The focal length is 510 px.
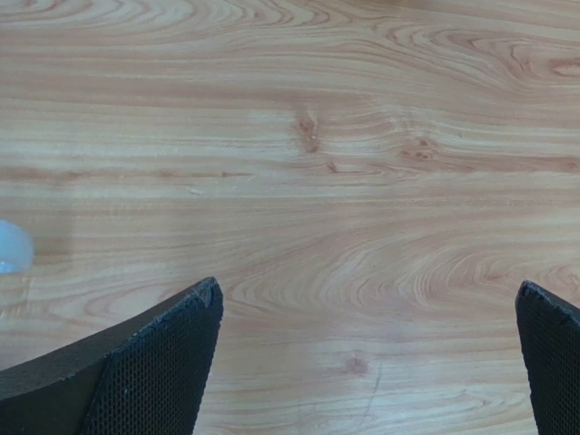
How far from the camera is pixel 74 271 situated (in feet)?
1.09

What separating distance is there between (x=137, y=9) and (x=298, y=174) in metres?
0.16

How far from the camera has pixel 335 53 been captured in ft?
1.30

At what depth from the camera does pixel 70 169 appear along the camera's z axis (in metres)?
0.35

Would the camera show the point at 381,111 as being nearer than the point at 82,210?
No

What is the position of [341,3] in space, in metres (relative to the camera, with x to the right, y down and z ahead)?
(0.042, -0.171, 0.409)

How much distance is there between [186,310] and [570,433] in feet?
0.29

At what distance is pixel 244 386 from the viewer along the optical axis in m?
0.33

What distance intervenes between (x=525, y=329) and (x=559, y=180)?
0.33m

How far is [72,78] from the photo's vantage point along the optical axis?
360mm

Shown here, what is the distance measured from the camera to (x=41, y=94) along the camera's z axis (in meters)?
0.35

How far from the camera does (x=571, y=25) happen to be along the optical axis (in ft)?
1.47

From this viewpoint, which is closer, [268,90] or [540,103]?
[268,90]

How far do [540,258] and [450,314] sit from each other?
0.09 meters

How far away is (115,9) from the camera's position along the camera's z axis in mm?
377

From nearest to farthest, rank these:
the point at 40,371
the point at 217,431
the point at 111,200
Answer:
1. the point at 40,371
2. the point at 217,431
3. the point at 111,200

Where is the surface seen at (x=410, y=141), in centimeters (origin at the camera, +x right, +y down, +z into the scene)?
(9.4, -5.9, 39.0)

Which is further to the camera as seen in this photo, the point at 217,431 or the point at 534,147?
the point at 534,147

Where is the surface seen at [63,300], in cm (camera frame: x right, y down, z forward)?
(-13.3, 5.0, 32.7)

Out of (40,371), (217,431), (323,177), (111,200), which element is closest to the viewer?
(40,371)

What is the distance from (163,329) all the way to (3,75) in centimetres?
30.7

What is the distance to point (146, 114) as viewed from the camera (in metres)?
0.36

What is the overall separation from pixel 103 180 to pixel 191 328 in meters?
0.24
